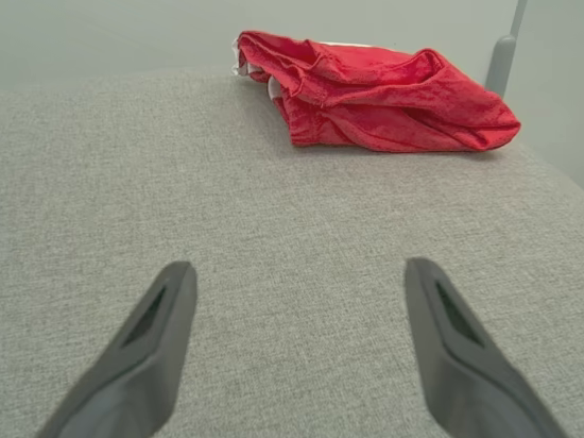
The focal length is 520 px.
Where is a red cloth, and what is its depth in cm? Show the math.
Pixel: (377, 99)
Endpoints: (371, 149), (382, 48)
Span in pixels = sqrt((382 - 371)^2 + (149 - 48)^2) = 102 px
Actual span: about 6.2 cm
Distance from the camera = focal length * actual span / span in pixels = 520 * 6.2 / 102 = 31.6 cm
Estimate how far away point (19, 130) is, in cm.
34.2
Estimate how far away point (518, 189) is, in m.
0.316
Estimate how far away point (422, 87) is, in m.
0.305
